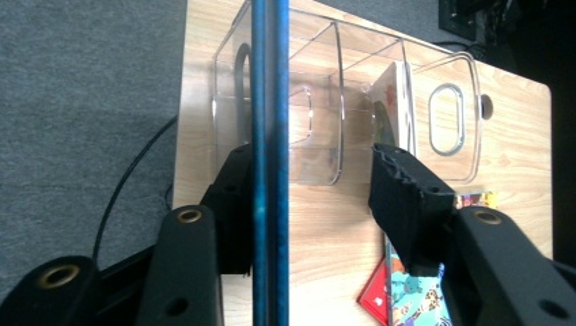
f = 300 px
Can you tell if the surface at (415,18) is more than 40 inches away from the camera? Yes
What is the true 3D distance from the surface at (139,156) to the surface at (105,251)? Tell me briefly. Just about 11.1 inches.
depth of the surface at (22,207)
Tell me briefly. Estimated at 29.2 inches.
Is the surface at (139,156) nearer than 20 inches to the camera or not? No
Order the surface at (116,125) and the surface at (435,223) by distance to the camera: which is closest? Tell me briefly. Should be the surface at (435,223).
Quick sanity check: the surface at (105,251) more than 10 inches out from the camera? Yes
